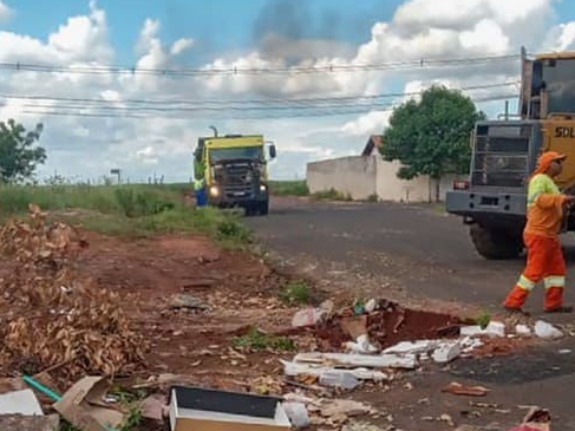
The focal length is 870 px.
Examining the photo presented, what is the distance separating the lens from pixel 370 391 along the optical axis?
19.8ft

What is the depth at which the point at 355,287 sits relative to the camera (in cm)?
1133

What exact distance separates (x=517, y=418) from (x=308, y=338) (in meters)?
2.70

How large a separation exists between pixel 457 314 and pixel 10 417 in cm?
522

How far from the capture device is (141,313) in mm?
9215

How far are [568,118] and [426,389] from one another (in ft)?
26.6

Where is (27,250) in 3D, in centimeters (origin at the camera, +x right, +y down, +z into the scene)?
(-213, 29, 715)

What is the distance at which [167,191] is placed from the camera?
122ft

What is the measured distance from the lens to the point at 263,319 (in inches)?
348

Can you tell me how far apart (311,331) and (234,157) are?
25.2m

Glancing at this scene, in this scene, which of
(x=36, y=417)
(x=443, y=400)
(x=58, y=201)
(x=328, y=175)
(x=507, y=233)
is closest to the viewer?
(x=36, y=417)

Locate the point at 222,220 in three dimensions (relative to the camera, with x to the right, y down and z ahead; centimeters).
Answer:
(-147, 11, 1983)

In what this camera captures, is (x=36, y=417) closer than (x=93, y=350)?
Yes

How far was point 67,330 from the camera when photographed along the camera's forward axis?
6279 millimetres

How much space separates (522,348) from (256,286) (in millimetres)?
5100

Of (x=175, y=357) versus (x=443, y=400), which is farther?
(x=175, y=357)

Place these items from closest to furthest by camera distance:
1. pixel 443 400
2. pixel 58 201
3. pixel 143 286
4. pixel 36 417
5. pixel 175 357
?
pixel 36 417, pixel 443 400, pixel 175 357, pixel 143 286, pixel 58 201

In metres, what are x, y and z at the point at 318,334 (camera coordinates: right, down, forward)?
(0.28, 1.07, 7.80)

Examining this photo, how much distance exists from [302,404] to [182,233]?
13952mm

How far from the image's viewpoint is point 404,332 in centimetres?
772

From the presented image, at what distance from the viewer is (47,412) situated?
5.19 m

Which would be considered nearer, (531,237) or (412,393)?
(412,393)

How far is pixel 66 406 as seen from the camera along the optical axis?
4848 millimetres
